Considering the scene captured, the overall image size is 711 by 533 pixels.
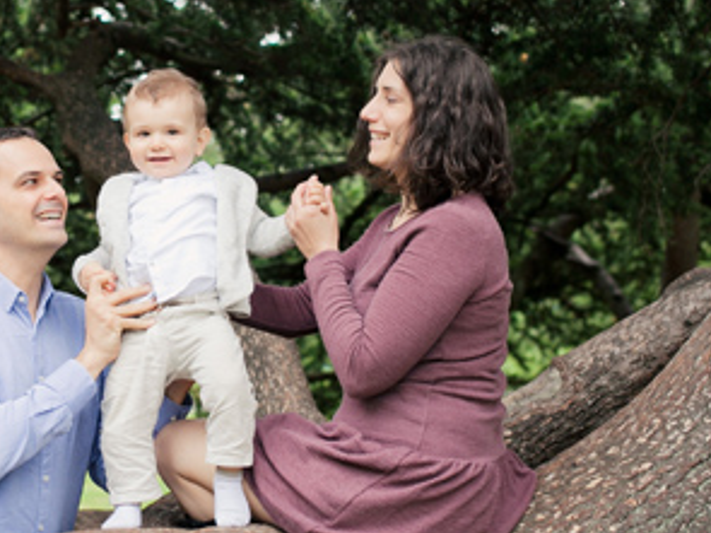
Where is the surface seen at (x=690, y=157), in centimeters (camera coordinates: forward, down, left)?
(726, -61, -180)

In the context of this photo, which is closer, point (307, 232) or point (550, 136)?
point (307, 232)

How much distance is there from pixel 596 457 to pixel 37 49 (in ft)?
14.4

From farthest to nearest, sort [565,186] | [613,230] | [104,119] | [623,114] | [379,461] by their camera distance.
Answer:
1. [613,230]
2. [565,186]
3. [623,114]
4. [104,119]
5. [379,461]

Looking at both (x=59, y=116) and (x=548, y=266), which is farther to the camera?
(x=548, y=266)

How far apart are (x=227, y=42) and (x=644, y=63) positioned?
83.3 inches

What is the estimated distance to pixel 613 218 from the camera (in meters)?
10.6

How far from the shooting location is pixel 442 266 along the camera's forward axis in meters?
2.96

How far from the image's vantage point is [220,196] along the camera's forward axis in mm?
3501

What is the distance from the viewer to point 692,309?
414 centimetres

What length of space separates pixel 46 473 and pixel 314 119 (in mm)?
4470

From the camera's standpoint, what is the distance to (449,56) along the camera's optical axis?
3.22 meters

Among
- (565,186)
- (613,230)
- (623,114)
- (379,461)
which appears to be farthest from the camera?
(613,230)

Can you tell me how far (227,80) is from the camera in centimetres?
719

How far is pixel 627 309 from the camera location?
33.1ft

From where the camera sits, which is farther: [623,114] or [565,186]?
[565,186]

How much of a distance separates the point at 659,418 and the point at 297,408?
1322mm

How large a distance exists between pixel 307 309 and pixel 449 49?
1.00m

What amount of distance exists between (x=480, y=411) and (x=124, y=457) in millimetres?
931

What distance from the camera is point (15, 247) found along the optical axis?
3.32m

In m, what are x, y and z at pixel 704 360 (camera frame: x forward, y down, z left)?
(3.42, 0.23, -0.87)

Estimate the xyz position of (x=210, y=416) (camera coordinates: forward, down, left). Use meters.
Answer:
(3.33, 0.39, 0.38)

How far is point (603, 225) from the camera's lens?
11.0 m
